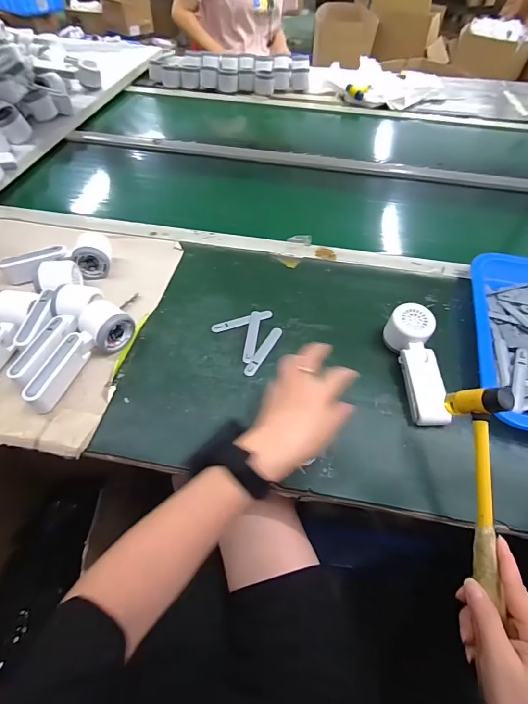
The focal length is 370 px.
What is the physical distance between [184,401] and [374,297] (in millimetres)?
351

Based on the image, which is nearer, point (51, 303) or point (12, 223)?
point (51, 303)

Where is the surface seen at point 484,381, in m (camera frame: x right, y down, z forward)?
(0.281, 0.037, 0.474)

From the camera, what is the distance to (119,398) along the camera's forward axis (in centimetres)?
48.7

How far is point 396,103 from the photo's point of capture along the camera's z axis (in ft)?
3.629

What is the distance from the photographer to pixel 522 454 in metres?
0.451

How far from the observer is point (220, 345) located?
21.44 inches

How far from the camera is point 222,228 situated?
80.61 inches

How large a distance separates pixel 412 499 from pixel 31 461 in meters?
0.869

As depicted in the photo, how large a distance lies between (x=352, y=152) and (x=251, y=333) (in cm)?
216.5

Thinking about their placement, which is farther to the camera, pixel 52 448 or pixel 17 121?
pixel 17 121

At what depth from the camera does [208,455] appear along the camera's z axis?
1.294 feet

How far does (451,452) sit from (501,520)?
8.2 centimetres

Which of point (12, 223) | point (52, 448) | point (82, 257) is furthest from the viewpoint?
point (12, 223)

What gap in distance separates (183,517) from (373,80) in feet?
4.526

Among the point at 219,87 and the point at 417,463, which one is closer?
the point at 417,463

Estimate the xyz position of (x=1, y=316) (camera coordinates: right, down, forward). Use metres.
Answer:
(-0.369, -0.050, 0.521)

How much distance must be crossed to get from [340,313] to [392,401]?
0.547 feet

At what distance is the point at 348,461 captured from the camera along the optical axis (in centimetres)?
44.4

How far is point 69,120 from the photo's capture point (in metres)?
0.961

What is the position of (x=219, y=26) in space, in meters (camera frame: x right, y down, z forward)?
(-0.181, -1.322, 1.509)

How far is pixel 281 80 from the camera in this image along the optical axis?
3.796 feet

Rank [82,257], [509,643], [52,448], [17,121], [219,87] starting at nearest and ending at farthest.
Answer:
[509,643], [52,448], [82,257], [17,121], [219,87]
